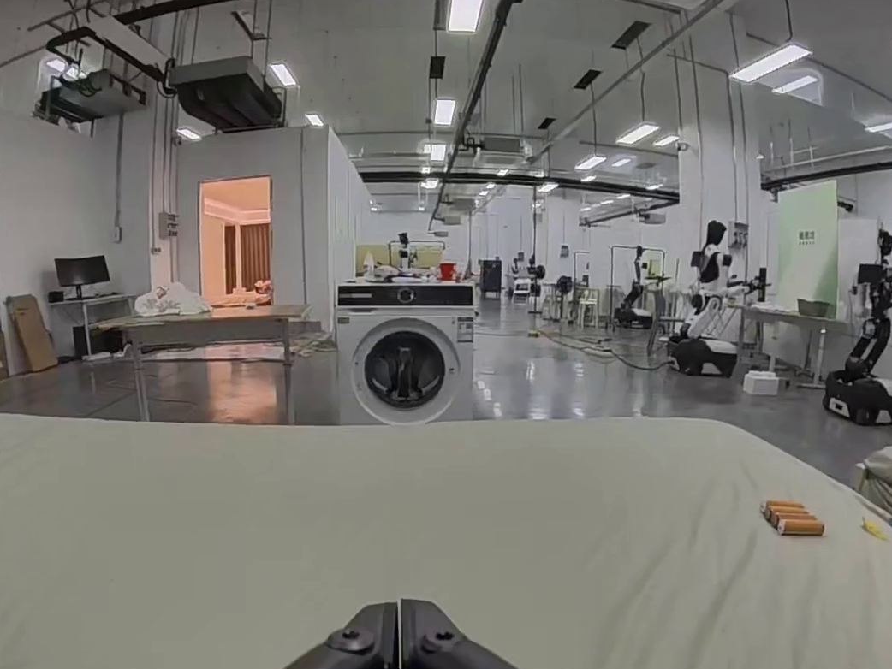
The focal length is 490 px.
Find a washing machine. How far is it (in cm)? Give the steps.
Pixel: (401, 333)
Edges: (337, 352), (472, 352)
Size in pixels = 472 - 337 = 135 px
Physical size: about 57.2 cm
Distance = focal length * physical size / size in pixels = 490 * 57.2 / 135 = 207.6 cm
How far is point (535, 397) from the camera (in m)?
3.546
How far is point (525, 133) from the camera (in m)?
7.839
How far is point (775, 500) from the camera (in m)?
0.620
